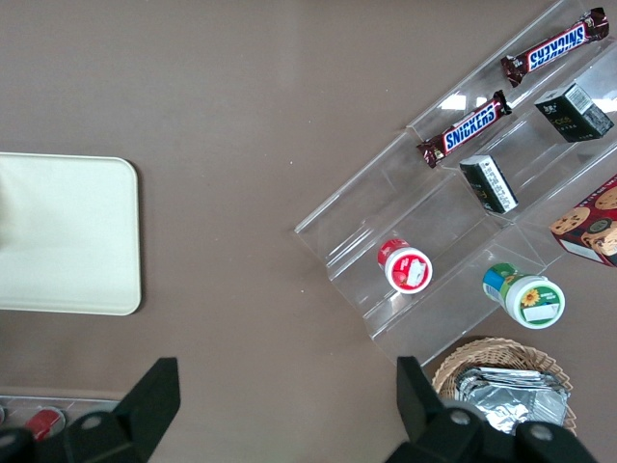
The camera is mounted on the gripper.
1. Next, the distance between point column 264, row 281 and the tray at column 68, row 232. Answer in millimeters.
Somewhere around 328 mm.
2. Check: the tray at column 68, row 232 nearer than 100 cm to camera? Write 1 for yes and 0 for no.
1
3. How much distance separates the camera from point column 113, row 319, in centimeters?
65 cm.
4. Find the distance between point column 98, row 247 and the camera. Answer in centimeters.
About 63 cm.
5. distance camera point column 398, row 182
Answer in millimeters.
The camera is 591 mm from point column 398, row 182.
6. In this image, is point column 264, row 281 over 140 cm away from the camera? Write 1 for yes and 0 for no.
0
